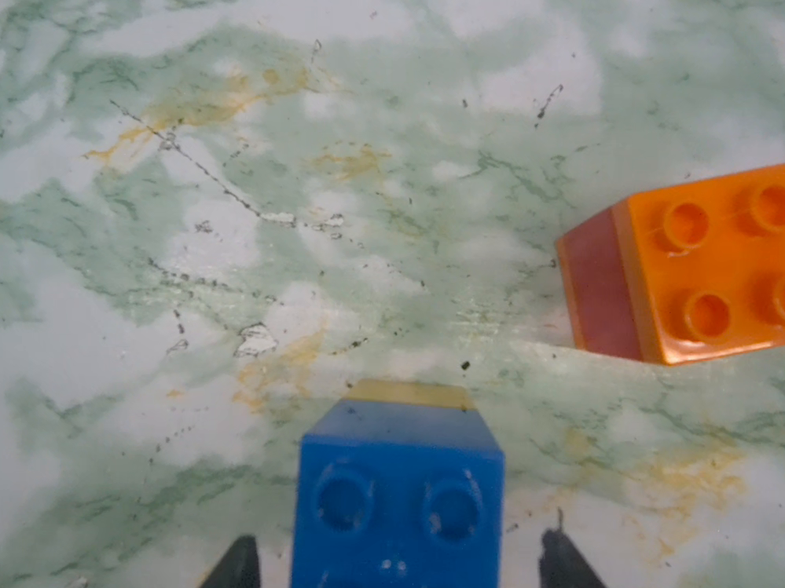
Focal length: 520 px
Distance, please: fingertips to the small blue studded brick at pixel 395,522. Report lengths in meters. Leave out the unit.
0.021
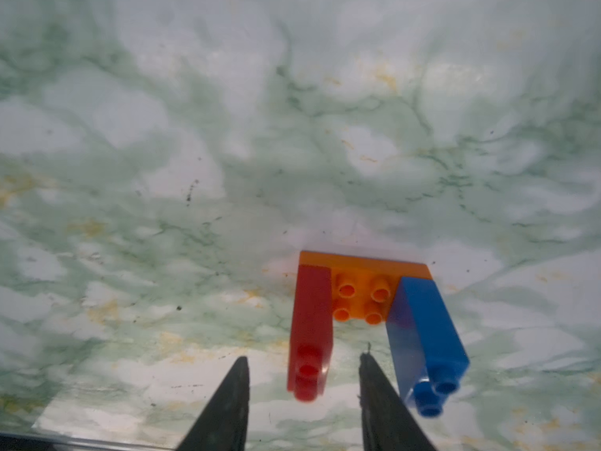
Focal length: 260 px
Distance, please: fingertips to the flat orange studded plate at pixel 361,264. Report lengths in meters. Leave out the unit.
0.051
